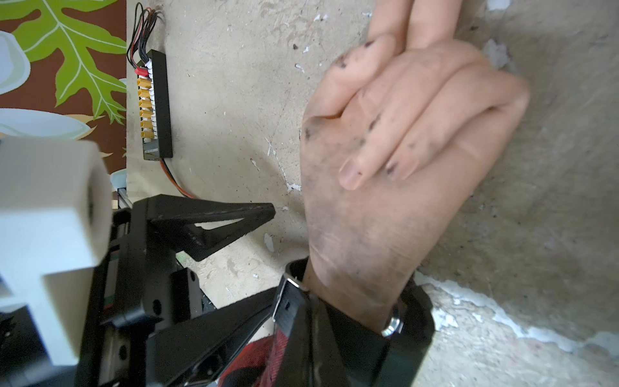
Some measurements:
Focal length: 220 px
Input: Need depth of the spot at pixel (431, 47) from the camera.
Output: about 85 mm
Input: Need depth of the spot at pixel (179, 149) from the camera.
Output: about 311 mm
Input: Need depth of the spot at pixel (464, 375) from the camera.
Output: about 120 mm
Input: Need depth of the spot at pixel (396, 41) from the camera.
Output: about 98 mm
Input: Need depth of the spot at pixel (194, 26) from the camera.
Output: about 260 mm
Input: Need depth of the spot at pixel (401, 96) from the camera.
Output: about 79 mm
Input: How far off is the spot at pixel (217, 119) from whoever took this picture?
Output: about 246 mm
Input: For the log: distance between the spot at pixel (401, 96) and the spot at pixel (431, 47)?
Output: about 26 mm
